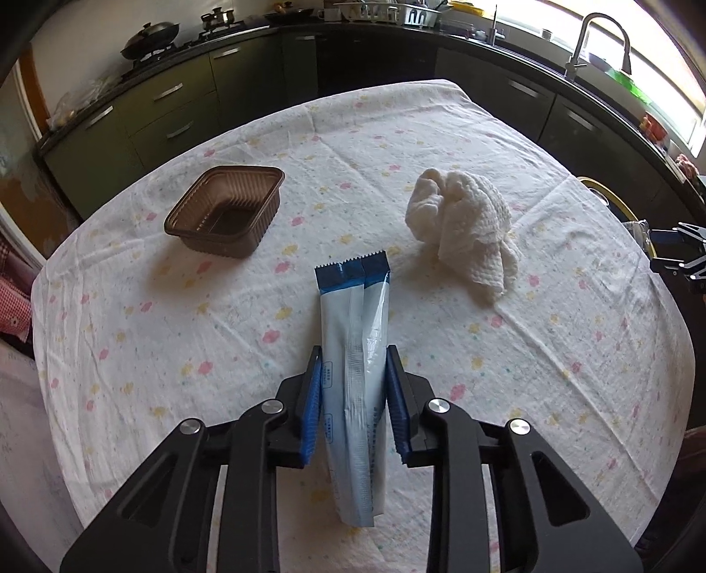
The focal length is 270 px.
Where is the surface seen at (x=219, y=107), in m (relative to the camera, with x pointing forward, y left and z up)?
(0.980, 0.627, 0.882)

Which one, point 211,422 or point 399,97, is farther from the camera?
point 399,97

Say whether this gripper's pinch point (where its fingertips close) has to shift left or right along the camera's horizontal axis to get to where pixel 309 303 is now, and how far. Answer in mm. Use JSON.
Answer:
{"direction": "left", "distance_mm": 22}

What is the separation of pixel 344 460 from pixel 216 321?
10.1cm

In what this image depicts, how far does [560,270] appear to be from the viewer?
159 mm

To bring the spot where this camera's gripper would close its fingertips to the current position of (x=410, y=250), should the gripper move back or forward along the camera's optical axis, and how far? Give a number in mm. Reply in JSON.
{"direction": "forward", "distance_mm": 34}

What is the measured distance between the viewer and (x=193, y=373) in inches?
4.83

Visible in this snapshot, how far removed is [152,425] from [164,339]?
0.052 m

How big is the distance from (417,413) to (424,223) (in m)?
0.101

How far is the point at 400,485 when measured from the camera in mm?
98

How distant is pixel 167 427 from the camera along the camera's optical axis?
0.348ft

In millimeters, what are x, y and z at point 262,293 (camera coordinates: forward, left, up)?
(148, 49, -2)

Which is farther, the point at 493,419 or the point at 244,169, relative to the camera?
the point at 244,169

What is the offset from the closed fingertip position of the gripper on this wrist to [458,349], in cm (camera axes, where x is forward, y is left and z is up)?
(0.2, -5.7, 0.4)

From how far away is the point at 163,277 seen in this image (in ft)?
0.501

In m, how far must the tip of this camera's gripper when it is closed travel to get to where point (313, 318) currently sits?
0.029

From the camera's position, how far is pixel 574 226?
0.610ft

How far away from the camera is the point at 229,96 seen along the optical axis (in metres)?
0.973

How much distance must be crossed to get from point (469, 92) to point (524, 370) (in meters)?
0.881

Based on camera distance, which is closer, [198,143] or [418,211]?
[418,211]

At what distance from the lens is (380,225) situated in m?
0.174

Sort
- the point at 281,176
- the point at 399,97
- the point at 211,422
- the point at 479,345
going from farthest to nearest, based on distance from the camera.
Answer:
the point at 399,97 > the point at 281,176 > the point at 479,345 > the point at 211,422

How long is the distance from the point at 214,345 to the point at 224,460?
0.079 meters

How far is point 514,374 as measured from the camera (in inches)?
4.86

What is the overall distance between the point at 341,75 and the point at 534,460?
1293mm

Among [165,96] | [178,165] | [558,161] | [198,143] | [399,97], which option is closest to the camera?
[178,165]

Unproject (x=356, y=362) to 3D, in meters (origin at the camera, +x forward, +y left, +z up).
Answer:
(0.103, -0.003, -0.028)
